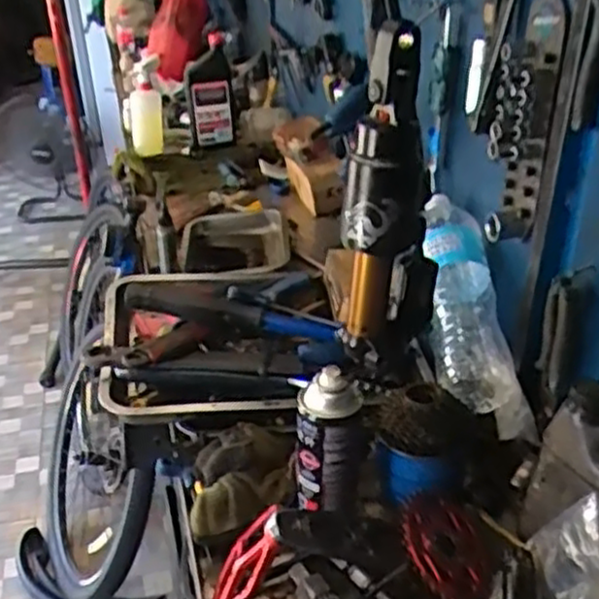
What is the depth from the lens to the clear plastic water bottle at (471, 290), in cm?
96.0
